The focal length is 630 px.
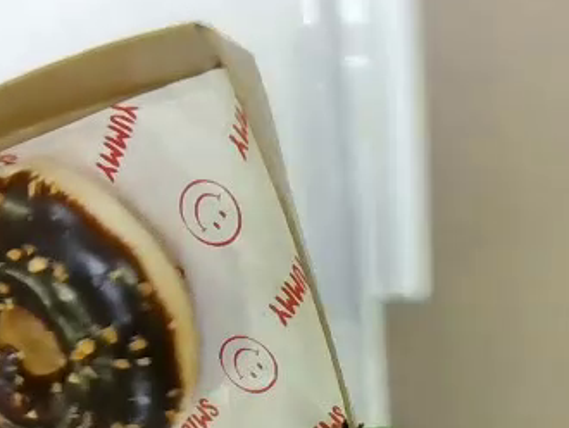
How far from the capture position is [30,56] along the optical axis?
186mm

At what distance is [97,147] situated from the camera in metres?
0.161

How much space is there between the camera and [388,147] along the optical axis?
213mm

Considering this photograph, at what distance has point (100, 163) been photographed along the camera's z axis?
0.161 m

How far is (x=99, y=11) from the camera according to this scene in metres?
0.185

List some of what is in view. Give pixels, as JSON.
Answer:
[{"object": "brown cardboard tray", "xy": [37, 97]}]

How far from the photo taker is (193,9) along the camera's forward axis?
0.189m
